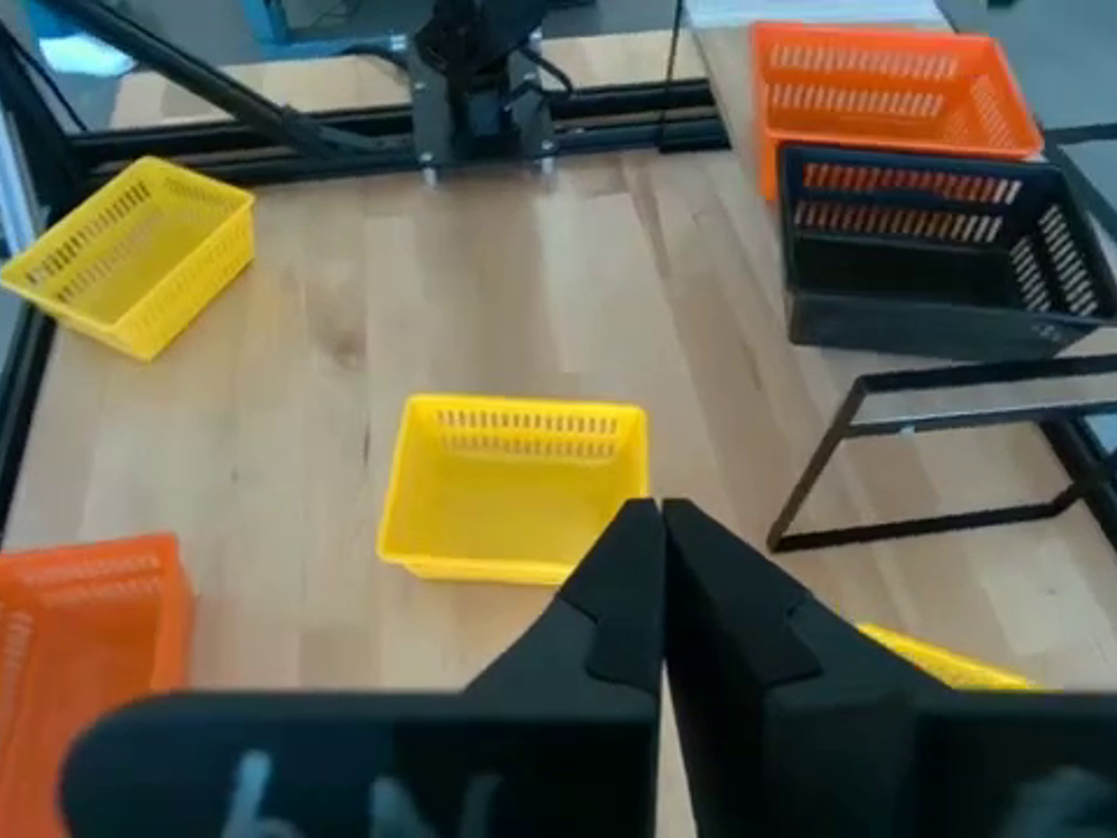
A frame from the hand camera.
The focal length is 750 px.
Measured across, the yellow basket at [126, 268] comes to 15.7 cm.
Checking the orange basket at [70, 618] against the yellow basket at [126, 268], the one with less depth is the orange basket.
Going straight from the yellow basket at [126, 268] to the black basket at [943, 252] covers 60.2 cm.
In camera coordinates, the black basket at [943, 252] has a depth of 43.0 cm.
